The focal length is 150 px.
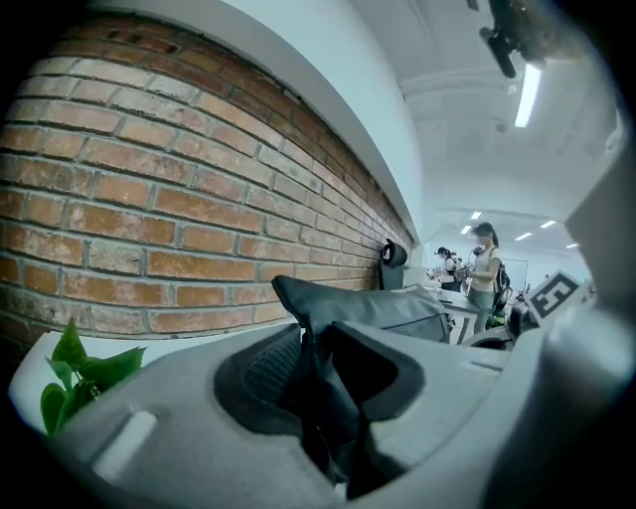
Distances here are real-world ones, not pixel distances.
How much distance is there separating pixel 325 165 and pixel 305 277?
1.307ft

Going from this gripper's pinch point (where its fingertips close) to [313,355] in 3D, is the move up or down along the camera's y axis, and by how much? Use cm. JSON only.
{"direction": "down", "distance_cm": 2.1}

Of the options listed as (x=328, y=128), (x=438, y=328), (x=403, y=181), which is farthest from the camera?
(x=403, y=181)

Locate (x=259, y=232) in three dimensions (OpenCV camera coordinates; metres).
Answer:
(-0.138, -0.048, 0.350)

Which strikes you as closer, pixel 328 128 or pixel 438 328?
pixel 438 328

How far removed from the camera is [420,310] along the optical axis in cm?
17.2

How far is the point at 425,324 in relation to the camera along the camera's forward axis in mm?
160

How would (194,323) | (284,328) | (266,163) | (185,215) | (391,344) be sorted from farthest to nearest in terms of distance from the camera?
1. (266,163)
2. (194,323)
3. (185,215)
4. (284,328)
5. (391,344)

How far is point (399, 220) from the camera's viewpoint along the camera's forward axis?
1.379 m

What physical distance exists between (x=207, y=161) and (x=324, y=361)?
0.372m

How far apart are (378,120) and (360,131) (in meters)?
0.175

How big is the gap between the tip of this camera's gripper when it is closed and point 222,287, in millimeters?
285

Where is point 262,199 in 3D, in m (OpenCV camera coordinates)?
(-0.132, -0.128, 0.344)

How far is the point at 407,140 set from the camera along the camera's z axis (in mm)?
973

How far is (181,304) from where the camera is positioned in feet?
0.756

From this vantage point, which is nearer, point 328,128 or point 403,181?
point 328,128

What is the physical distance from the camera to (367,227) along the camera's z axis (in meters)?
0.800

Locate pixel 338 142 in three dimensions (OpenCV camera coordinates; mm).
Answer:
(86, -440, 526)

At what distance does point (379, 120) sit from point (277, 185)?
55.0cm

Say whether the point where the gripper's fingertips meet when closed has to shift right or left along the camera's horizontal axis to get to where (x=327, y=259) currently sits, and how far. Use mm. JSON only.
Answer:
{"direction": "right", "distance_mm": 31}

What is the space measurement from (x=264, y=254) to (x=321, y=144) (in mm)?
420

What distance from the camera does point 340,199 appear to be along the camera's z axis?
579mm

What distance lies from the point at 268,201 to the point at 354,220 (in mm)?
438

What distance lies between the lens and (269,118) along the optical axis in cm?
31.0

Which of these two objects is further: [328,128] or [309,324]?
[328,128]

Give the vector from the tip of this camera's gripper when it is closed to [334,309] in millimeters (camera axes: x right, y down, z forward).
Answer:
(6, -6, 8)

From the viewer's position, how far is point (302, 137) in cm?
39.9
